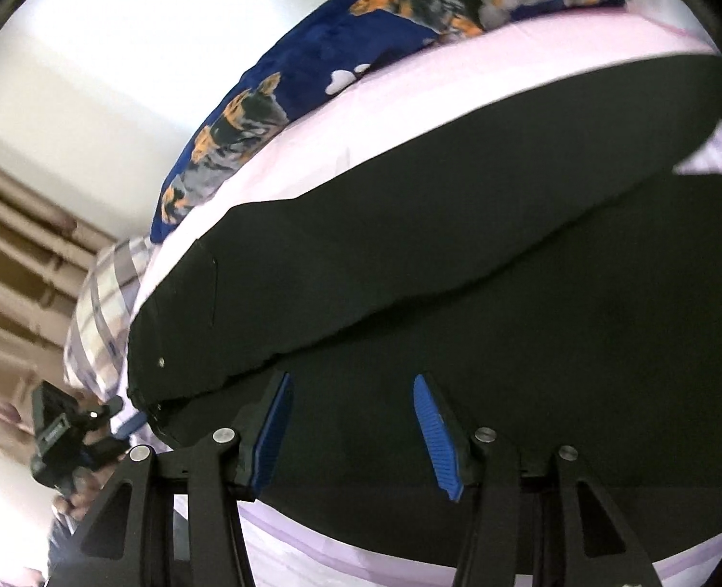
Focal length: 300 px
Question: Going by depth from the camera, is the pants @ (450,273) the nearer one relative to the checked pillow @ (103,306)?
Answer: yes

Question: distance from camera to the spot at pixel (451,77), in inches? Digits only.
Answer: 9.3

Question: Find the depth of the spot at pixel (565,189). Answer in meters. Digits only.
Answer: 0.134

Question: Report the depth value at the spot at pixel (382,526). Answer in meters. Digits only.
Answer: 0.122

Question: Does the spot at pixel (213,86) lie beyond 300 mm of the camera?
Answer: yes

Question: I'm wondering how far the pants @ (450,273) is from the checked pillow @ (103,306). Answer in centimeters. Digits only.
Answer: 84.6

